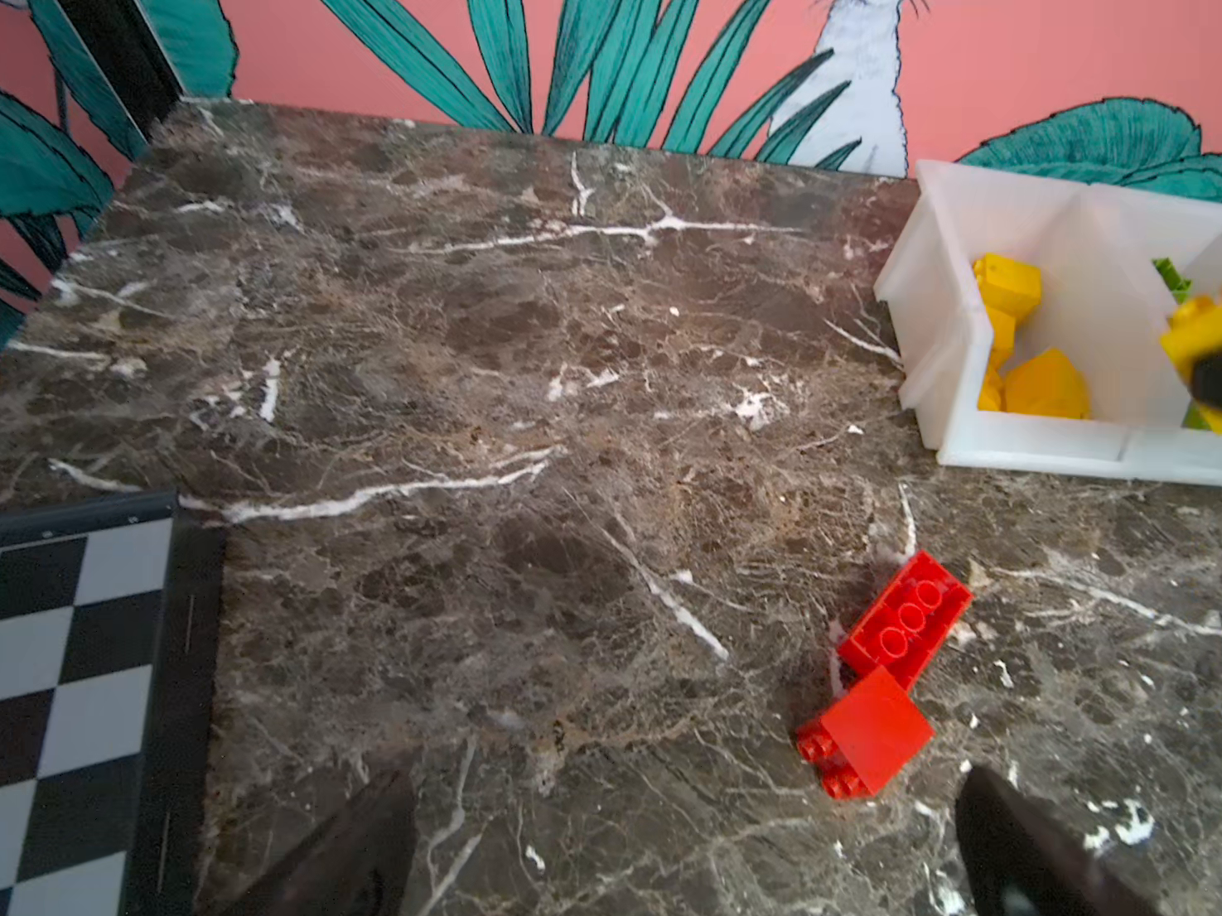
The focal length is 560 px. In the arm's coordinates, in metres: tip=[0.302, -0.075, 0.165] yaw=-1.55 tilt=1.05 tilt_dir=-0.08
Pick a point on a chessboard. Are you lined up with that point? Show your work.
Chessboard: pixel (63, 605)
Going straight down, the gripper lands at: (622, 838)
Offset right in the picture ≈ -0.206 m
Offset up in the picture ≈ 0.065 m
Picture right, in the arm's axes = (cos(yaw), sin(yaw)) = (cos(-1.55), sin(-1.55)) = (0.021, -1.000)
Picture up, in the arm's axes = (-sin(yaw), cos(yaw)) = (1.000, 0.021)
Move = offset right * picture right + offset up * picture up = -0.206 * (0.021, -1.000) + 0.065 * (1.000, 0.021) = (0.061, 0.207) m
New position = tip + move = (0.302, -0.075) + (0.061, 0.207) = (0.363, 0.132) m
Distance to move = sqrt(0.061^2 + 0.207^2) = 0.216 m
Lined up (within 0.02 m)? 0.216 >= 0.02, so no
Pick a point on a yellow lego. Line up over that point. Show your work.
Yellow lego: pixel (1046, 388)
Going straight down, the gripper lands at: (622, 838)
Offset right in the picture ≈ 0.234 m
Offset up in the picture ≈ 0.210 m
Picture right, in the arm's axes = (cos(yaw), sin(yaw)) = (cos(-1.55), sin(-1.55)) = (0.021, -1.000)
Picture up, in the arm's axes = (-sin(yaw), cos(yaw)) = (1.000, 0.021)
Move = offset right * picture right + offset up * picture up = 0.234 * (0.021, -1.000) + 0.210 * (1.000, 0.021) = (0.215, -0.230) m
New position = tip + move = (0.302, -0.075) + (0.215, -0.230) = (0.517, -0.305) m
Distance to move = sqrt(0.215^2 + (-0.230)^2) = 0.315 m
Lined up before the move (within 0.02 m)? 0.315 >= 0.02, so no
